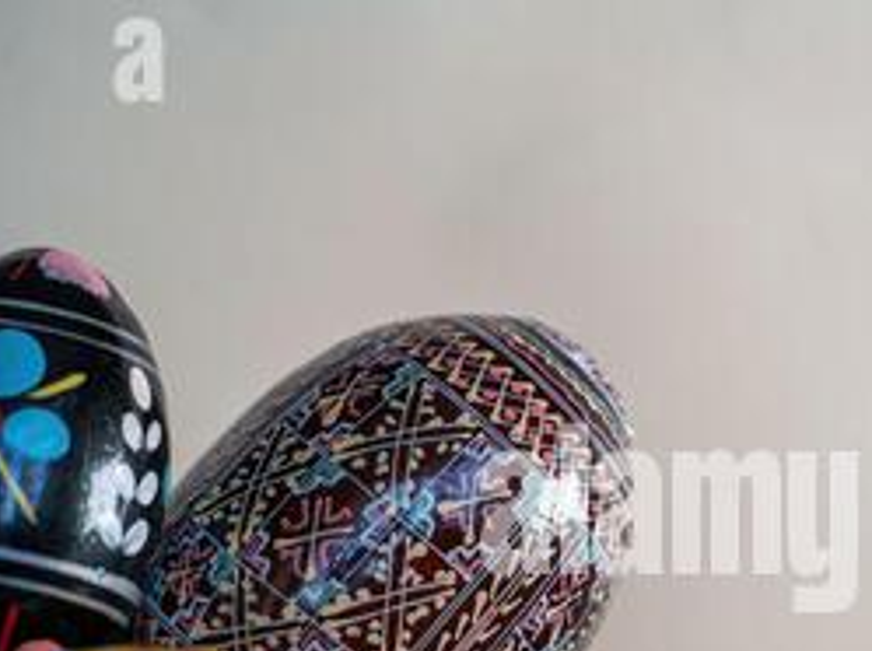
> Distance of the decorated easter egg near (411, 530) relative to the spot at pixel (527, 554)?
18 mm
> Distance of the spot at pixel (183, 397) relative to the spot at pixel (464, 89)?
83 mm
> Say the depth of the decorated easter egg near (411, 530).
340 mm
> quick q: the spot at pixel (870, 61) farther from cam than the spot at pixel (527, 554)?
yes
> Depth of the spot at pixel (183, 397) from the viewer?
460 mm
